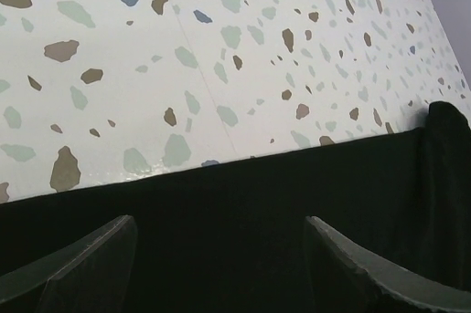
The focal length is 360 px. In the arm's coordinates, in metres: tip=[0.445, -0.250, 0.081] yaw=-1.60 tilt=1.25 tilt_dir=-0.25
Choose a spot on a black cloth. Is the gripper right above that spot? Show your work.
Black cloth: at (219, 308)
Going straight down, the gripper lands at: (156, 242)
Error right in the image ~ 0.042 m
Error up in the image ~ -0.036 m
Image right, in the arm's axes = (cos(yaw), sin(yaw)) = (cos(-1.60), sin(-1.60)) = (-0.029, -1.000)
Image up, in the arm's axes = (-sin(yaw), cos(yaw)) = (1.000, -0.029)
Move = error right * image right + error up * image up = 0.042 * (-0.029, -1.000) + (-0.036) * (1.000, -0.029) = (-0.037, -0.041) m
Target = tip + move = (0.445, -0.250) + (-0.037, -0.041) = (0.408, -0.291) m
Length of the move = sqrt((-0.037)**2 + (-0.041)**2) = 0.055 m
Lined up (within 0.02 m)? 0.055 >= 0.02, so no
